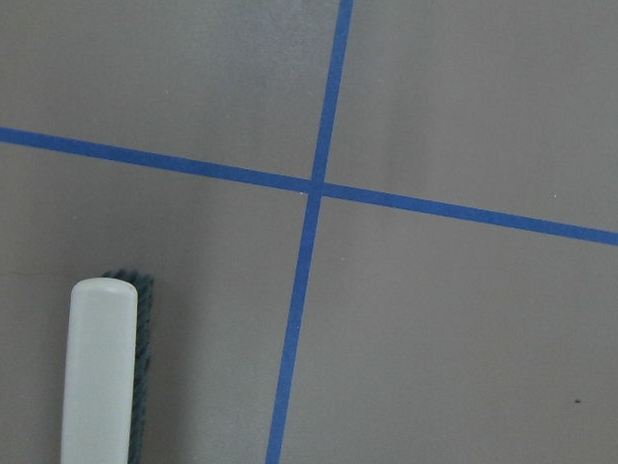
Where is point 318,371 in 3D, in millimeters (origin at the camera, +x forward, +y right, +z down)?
(340, 7, 102)

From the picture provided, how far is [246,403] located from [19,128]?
0.248m

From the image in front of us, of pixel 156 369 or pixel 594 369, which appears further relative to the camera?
pixel 594 369

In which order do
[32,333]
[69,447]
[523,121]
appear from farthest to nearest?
1. [523,121]
2. [32,333]
3. [69,447]

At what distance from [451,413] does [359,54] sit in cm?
27.8

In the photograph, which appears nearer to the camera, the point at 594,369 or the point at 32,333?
the point at 32,333

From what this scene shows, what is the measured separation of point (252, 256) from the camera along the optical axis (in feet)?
1.098

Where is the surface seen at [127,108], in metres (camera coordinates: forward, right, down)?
(0.324, -0.127, -0.086)

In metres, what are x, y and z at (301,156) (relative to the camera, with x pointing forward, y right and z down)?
(0.339, -0.005, -0.055)

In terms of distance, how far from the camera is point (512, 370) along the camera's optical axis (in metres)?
0.356

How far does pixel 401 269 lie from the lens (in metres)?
0.347

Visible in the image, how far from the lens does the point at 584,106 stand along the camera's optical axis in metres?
0.365

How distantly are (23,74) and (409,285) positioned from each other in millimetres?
310

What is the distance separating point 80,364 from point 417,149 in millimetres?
268

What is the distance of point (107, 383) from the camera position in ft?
0.892

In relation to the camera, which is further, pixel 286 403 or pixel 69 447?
pixel 286 403

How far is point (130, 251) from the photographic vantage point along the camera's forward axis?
32.5 centimetres

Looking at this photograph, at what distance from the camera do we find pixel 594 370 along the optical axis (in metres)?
0.364

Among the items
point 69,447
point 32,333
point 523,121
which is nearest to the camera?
point 69,447

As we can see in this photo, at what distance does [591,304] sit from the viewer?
36.4 cm

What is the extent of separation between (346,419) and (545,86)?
29.7 cm

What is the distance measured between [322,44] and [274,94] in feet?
0.168

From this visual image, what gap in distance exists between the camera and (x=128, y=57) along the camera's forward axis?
1.064 ft
